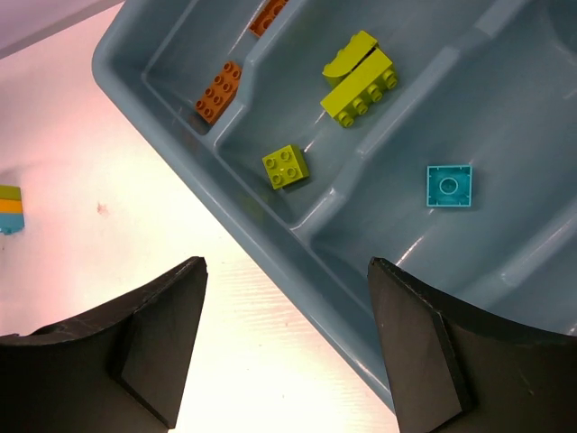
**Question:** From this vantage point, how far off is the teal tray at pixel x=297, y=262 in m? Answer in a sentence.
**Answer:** Its depth is about 0.255 m.

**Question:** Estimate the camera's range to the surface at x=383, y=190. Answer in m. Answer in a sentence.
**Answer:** The camera is 0.288 m from the surface at x=383, y=190.

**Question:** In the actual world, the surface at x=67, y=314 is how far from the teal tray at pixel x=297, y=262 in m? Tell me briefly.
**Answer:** About 0.355 m.

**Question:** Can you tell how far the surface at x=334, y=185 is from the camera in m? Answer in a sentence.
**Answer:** It's 0.274 m away.

